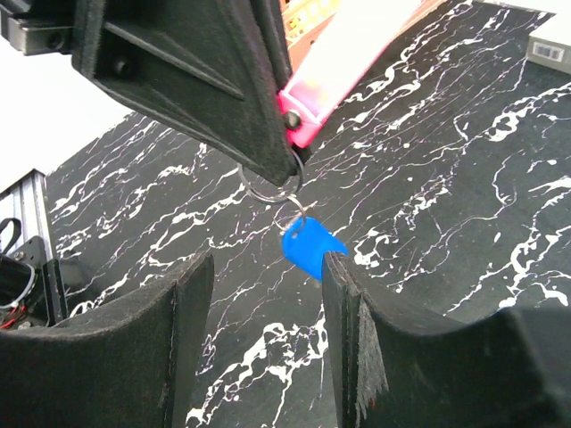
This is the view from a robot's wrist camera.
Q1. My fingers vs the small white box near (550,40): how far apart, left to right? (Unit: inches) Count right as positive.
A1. 11.4

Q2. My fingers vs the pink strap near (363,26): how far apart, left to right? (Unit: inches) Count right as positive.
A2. 1.3

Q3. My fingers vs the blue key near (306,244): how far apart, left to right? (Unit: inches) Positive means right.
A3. 0.7

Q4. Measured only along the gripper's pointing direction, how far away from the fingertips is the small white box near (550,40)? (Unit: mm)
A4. 289

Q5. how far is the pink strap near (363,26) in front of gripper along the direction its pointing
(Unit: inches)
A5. 1.4

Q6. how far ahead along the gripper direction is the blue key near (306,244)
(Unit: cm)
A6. 0.7

